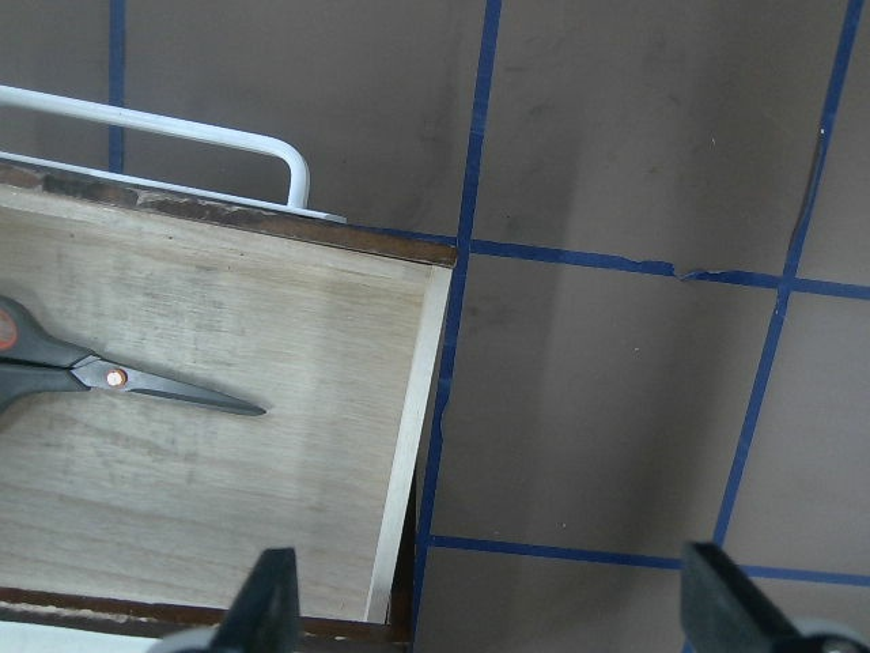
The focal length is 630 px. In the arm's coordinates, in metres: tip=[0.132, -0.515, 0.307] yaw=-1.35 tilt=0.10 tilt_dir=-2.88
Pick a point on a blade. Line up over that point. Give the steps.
Blade: at (98, 373)
Going straight down, the gripper lands at: (453, 324)
Error right in the image ≈ -0.193 m
Error up in the image ≈ 0.002 m
Image right, in the arm's axes = (cos(yaw), sin(yaw)) = (cos(-1.35), sin(-1.35)) = (0.219, -0.976)
Image up, in the arm's axes = (-sin(yaw), cos(yaw)) = (0.976, 0.219)
Move = error right × image right + error up × image up = -0.193 × (0.219, -0.976) + 0.002 × (0.976, 0.219) = (-0.040, 0.189) m
Target = tip + move = (0.132, -0.515) + (-0.040, 0.189) = (0.092, -0.326) m
Distance to move = √((-0.040)² + 0.189²) = 0.193 m
Already lined up (within 0.02 m)? 0.193 ≥ 0.02, so no
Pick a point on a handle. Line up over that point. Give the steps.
Handle: at (25, 343)
Going straight down, the gripper lands at: (453, 324)
Error right in the image ≈ -0.228 m
Error up in the image ≈ 0.019 m, ignoring height (the point only appears below the landing spot because of the viewpoint)
Image right, in the arm's axes = (cos(yaw), sin(yaw)) = (cos(-1.35), sin(-1.35)) = (0.219, -0.976)
Image up, in the arm's axes = (-sin(yaw), cos(yaw)) = (0.976, 0.219)
Move = error right × image right + error up × image up = -0.228 × (0.219, -0.976) + 0.019 × (0.976, 0.219) = (-0.031, 0.227) m
Target = tip + move = (0.132, -0.515) + (-0.031, 0.227) = (0.101, -0.288) m
Distance to move = √((-0.031)² + 0.227²) = 0.229 m
Already lined up (within 0.02 m)? 0.229 ≥ 0.02, so no
